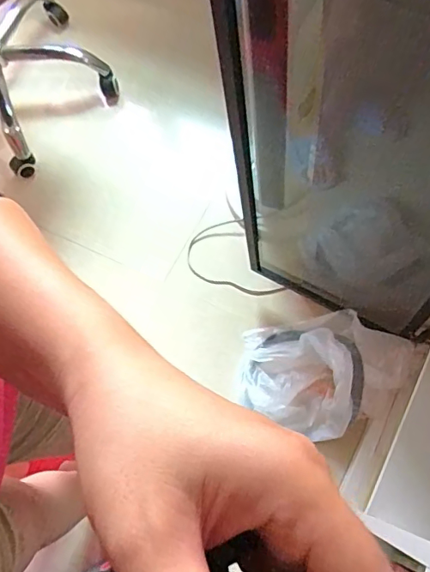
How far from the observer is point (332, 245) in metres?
1.103

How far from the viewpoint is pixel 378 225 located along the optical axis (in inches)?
42.23

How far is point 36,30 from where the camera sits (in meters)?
1.457

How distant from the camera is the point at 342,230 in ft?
3.618

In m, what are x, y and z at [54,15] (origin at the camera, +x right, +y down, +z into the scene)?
(-0.415, -0.717, 1.447)

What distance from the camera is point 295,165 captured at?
4.027 ft

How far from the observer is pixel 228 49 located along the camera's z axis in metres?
0.543

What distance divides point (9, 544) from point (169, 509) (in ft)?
1.666

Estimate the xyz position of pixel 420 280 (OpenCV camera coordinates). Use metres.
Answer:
(0.443, -0.005, 0.990)

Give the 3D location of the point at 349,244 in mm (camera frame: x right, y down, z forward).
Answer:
(315, -87, 1087)

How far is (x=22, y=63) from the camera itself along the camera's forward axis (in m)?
1.298

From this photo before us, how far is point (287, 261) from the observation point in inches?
44.36

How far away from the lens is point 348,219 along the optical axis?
1103 millimetres

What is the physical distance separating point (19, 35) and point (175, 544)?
1609 millimetres
